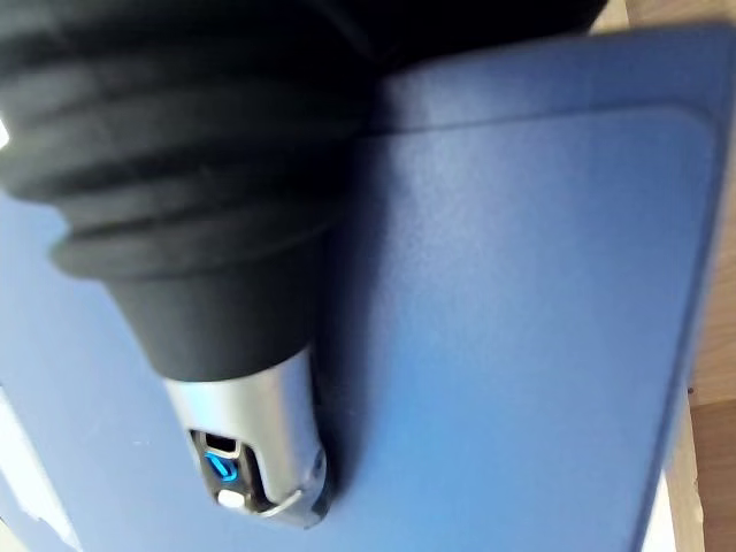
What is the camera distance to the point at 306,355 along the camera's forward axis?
95 millimetres

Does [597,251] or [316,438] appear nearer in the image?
[597,251]

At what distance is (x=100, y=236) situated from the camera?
0.072 meters

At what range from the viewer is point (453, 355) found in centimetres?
8.8

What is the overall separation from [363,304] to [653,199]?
65mm

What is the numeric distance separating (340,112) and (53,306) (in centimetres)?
20.6

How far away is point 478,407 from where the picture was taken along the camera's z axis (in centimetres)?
9.0

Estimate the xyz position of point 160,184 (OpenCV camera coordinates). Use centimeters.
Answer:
(-3.8, -2.0, 6.6)

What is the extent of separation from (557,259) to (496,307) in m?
0.017

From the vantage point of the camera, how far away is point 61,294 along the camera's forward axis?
7.11 inches

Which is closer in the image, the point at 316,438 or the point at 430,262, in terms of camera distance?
the point at 430,262

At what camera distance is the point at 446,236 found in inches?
3.21

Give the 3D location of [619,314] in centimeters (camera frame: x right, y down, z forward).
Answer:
(5.6, 0.6, 7.4)

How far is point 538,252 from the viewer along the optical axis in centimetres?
7.7

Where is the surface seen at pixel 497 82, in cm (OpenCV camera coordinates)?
(2.7, -4.1, 6.8)

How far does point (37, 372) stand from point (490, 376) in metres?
0.267

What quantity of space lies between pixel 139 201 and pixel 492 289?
78 millimetres

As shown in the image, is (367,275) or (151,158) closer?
(151,158)

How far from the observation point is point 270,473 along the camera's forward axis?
0.099 metres

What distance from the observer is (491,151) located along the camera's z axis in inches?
2.94

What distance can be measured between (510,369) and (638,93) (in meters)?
0.061
